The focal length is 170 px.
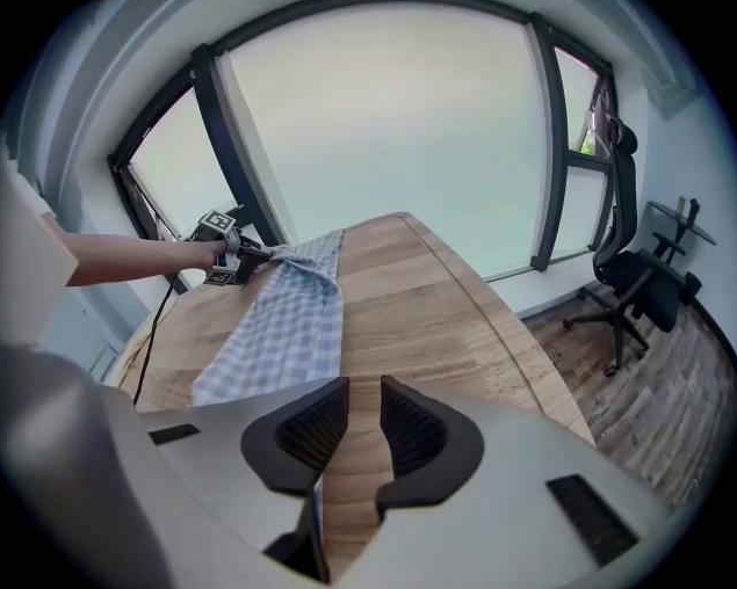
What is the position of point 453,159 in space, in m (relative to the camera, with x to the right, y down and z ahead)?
(0.415, -0.654, 0.677)

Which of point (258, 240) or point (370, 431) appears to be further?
point (258, 240)

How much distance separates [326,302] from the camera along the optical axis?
243mm

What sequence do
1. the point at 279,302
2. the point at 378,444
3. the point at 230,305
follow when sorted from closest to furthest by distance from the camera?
the point at 378,444, the point at 279,302, the point at 230,305

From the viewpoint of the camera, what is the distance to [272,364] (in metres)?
0.176

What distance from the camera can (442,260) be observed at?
262mm

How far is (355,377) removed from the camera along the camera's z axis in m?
0.156

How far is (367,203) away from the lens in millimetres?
803

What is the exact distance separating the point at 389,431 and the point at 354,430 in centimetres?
4.2

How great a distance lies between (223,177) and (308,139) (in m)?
0.510

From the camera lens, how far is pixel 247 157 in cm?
56.3

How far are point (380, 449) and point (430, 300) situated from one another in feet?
0.526

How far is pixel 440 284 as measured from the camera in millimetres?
223

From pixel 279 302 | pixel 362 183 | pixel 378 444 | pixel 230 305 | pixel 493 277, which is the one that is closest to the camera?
pixel 378 444

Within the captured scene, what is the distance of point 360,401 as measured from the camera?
0.137m

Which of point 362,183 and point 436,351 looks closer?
point 436,351

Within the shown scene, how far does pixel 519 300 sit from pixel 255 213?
1543mm

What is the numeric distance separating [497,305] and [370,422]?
0.175 m

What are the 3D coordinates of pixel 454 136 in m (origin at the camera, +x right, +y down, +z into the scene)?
(0.408, -0.742, 0.606)

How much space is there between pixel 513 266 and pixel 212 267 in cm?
160.8

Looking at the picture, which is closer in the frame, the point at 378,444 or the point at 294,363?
the point at 378,444

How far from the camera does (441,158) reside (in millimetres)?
675

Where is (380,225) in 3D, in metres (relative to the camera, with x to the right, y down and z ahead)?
(0.032, -0.188, 0.457)
